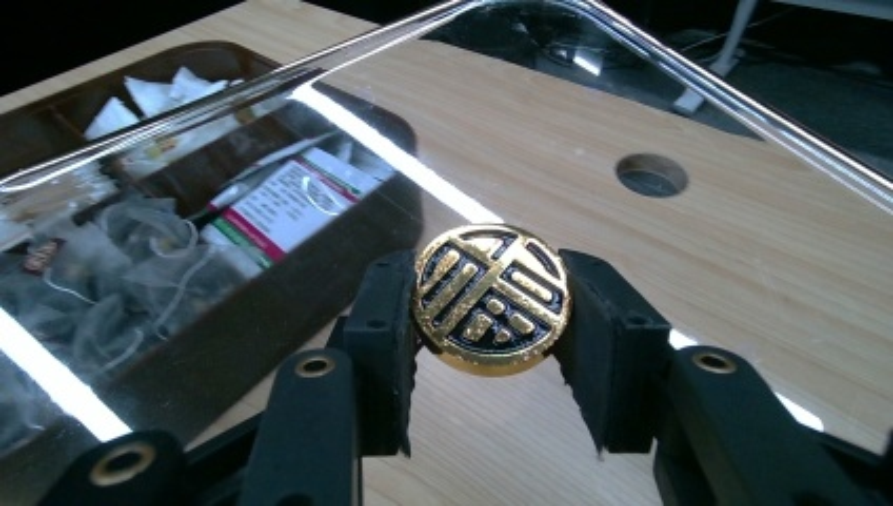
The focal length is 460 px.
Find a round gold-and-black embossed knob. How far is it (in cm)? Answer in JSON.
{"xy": [491, 296], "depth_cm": 9.2}
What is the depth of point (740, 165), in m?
0.330
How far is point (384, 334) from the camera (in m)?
0.071
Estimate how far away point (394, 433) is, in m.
0.074
